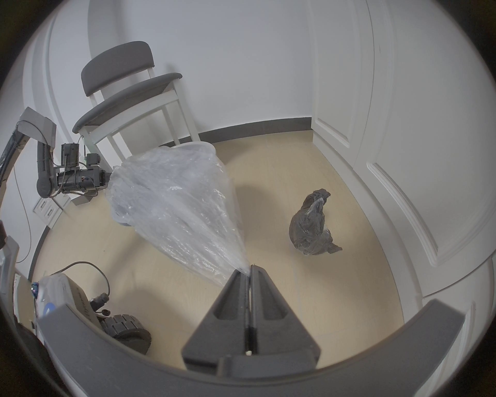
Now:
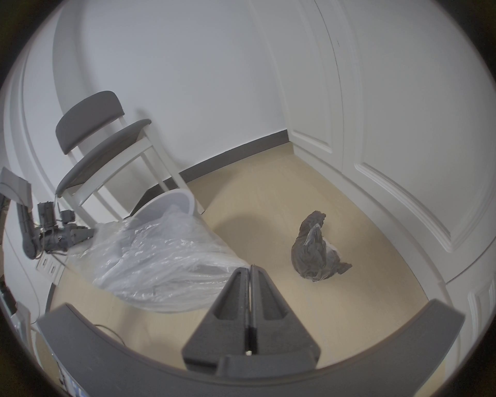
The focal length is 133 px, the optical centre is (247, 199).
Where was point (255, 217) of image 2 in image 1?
[262, 189]
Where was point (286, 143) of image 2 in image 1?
[307, 130]
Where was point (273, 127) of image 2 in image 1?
[298, 110]
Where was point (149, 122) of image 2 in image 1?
[179, 76]
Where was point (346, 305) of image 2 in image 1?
[327, 287]
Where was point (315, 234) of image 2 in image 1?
[317, 207]
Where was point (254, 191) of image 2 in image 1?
[266, 166]
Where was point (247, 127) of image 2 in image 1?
[273, 104]
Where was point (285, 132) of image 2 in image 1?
[309, 119]
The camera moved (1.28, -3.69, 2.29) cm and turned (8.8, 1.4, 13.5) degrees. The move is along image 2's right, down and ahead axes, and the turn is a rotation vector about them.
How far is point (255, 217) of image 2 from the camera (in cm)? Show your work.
Match in image 1: (262, 189)
Lens distortion: small
With the camera's turn undone = (262, 189) rotated by (-8.8, -1.4, -13.5) degrees = (258, 206)
Parallax in y = 206 - 217 = -11 px
Pixels from centre = 206 - 199 = 7 px
Depth = (focal length * move down - pixels from centre * move ahead) / parallax = (133 * (-3.69) - 7 * 2.29) / (-11) = (-490.77 - 16.03) / (-11) = -506.8 / (-11) = 46.1 cm
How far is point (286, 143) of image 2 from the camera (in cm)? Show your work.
Match in image 1: (307, 130)
Lens distortion: too large to triangulate
Depth by eye ~ 87.8 cm
